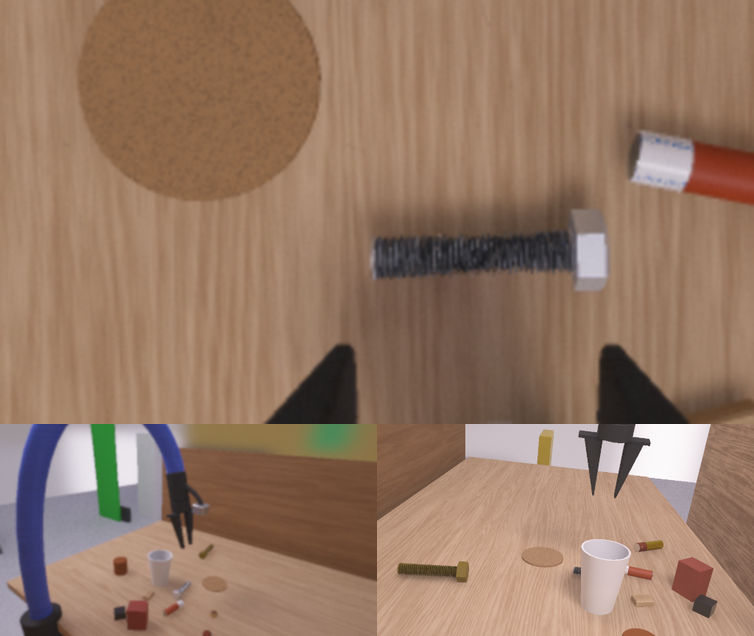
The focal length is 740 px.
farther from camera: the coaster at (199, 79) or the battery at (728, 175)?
The coaster.
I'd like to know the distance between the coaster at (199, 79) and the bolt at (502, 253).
124 mm.
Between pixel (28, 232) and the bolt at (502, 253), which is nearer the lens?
The bolt at (502, 253).
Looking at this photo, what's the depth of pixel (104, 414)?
297 mm.
